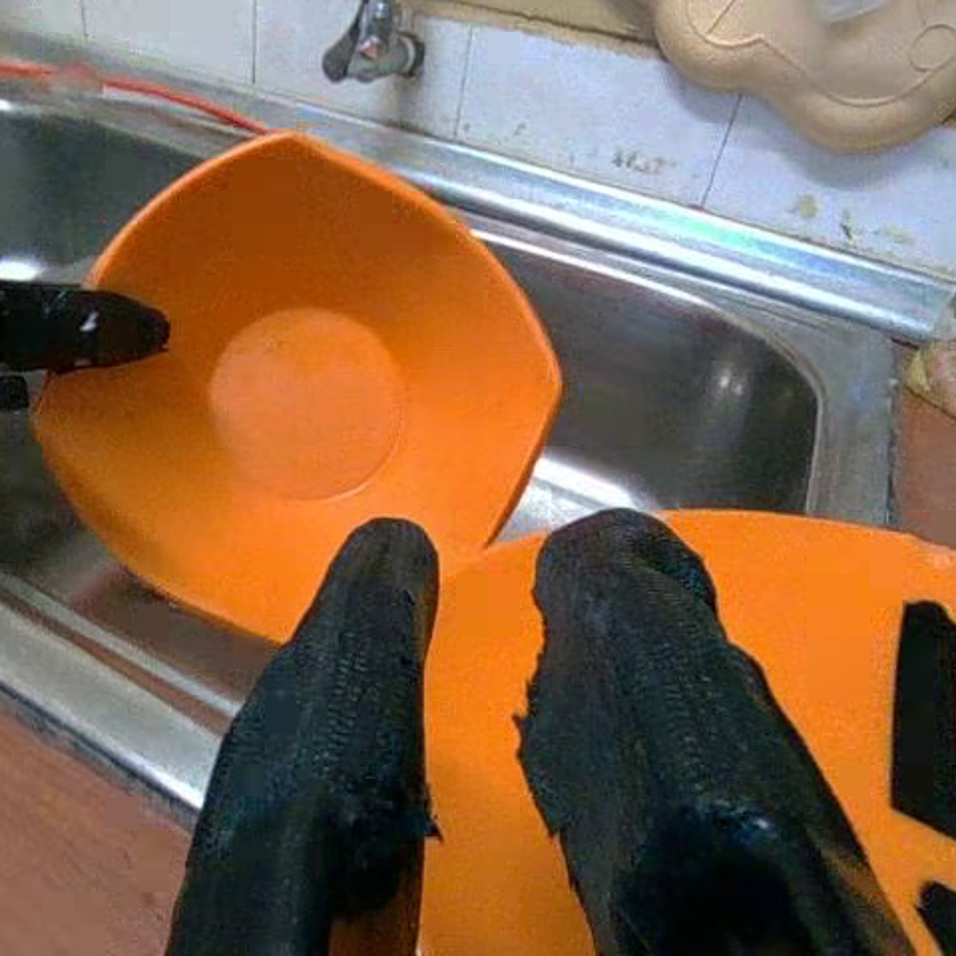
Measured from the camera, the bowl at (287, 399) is 35.6 cm away.
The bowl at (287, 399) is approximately 16.1 cm in width.
